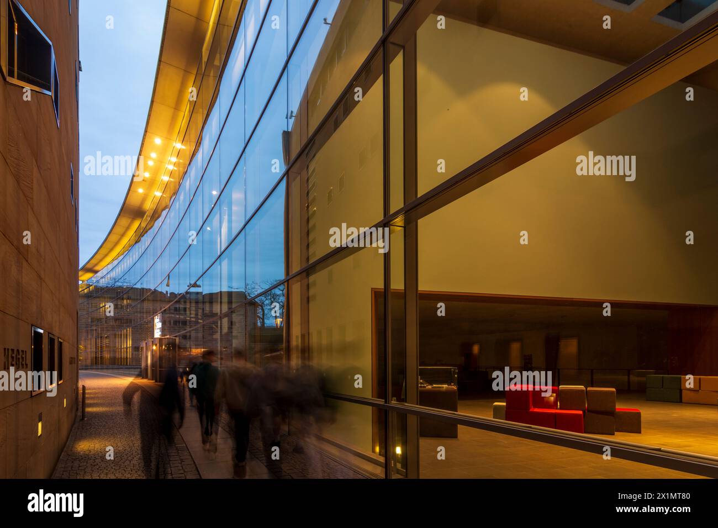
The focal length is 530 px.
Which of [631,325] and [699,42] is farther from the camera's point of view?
[631,325]

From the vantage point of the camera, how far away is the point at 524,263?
11.1 m

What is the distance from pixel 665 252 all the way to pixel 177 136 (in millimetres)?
22404

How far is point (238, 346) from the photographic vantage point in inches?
564

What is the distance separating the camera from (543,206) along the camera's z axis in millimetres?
11711

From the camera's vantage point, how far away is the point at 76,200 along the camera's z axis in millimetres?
16312

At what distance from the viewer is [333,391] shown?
8.28m

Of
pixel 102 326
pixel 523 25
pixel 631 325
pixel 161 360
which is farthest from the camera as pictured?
pixel 102 326

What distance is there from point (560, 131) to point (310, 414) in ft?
20.3

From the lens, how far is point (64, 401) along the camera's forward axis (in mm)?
10305

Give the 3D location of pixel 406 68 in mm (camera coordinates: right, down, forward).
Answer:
(560, -2321, 6293)

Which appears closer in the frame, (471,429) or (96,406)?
(471,429)

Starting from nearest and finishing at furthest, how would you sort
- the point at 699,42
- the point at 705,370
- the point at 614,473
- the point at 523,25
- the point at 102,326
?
the point at 699,42 → the point at 523,25 → the point at 614,473 → the point at 705,370 → the point at 102,326

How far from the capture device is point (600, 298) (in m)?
12.7

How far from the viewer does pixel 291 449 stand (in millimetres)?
8875

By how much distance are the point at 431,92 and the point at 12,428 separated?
5.44 meters

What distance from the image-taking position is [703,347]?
14688 mm

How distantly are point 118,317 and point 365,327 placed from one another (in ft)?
154

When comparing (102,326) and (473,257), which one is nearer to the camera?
(473,257)

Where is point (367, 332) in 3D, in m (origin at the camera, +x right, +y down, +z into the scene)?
(0.11, 0.96, 7.44)

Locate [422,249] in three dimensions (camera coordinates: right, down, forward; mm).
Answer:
(1251, -289, 10500)

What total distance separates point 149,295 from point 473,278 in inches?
1218

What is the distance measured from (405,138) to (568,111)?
2.83 m
